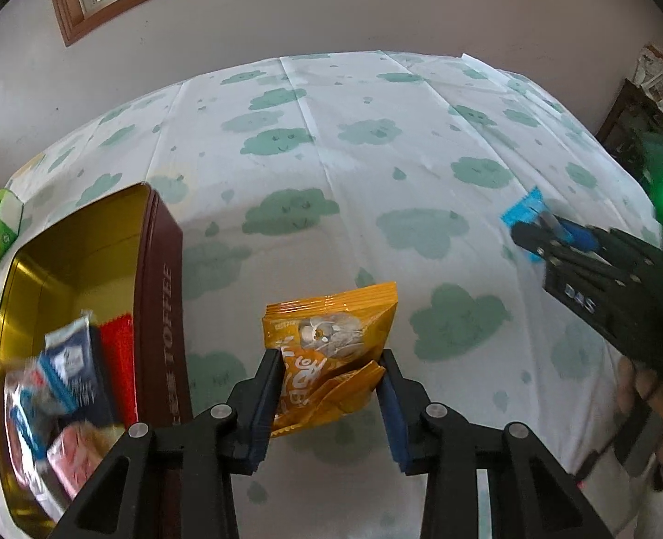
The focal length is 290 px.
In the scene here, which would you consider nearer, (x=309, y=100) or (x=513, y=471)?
(x=513, y=471)

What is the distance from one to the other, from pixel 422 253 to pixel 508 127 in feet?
0.85

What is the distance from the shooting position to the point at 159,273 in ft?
0.46

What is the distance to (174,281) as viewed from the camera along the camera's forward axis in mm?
159

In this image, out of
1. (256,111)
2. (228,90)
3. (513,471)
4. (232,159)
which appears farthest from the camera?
(228,90)

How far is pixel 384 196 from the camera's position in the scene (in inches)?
8.15

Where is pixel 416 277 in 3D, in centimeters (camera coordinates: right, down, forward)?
(5.3, 0.4, 17.3)

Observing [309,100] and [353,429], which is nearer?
[353,429]

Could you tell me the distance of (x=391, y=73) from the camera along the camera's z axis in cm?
33.8

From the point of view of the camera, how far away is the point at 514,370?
0.462ft

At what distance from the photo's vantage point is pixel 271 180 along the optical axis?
21.7 cm

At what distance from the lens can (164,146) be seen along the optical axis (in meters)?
0.26

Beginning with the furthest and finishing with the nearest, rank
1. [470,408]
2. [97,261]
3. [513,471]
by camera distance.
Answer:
[97,261] → [470,408] → [513,471]

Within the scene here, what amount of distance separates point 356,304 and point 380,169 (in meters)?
0.15

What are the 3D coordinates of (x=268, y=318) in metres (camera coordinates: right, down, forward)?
(-0.029, 0.022, 0.127)

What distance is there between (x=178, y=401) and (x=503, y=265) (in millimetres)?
222

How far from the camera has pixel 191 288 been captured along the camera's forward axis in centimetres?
17.0

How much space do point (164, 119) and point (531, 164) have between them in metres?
0.45

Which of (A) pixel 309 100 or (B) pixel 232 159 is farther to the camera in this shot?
(A) pixel 309 100

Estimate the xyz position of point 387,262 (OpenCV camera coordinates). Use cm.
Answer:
(3.5, -0.4, 17.8)

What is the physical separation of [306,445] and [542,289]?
18.9cm

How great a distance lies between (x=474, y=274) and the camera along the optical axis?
0.17 m

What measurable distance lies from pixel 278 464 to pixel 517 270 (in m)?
0.20
